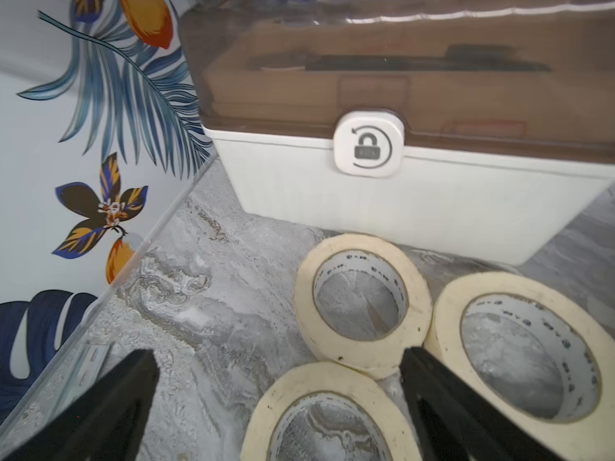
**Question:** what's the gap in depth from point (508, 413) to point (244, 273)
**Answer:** 109 mm

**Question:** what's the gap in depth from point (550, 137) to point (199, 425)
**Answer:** 38 mm

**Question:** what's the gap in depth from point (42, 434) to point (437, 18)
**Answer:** 96 mm

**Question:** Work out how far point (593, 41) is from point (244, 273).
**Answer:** 300 mm

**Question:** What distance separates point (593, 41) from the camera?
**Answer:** 150 mm

